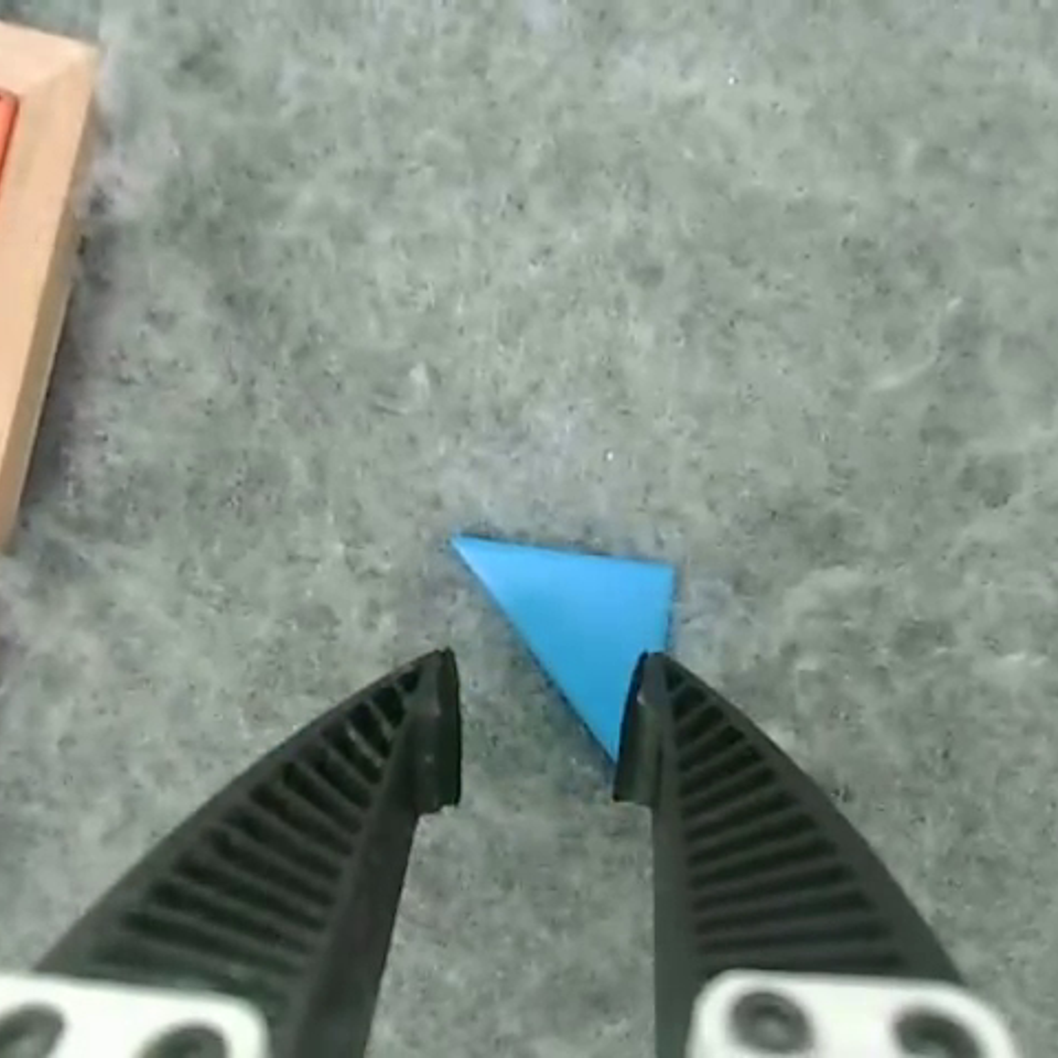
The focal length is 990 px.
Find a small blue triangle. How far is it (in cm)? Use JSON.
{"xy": [589, 611], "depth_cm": 14.9}
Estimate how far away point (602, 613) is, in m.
0.15
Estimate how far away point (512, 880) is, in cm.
15.2
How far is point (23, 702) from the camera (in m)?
0.14
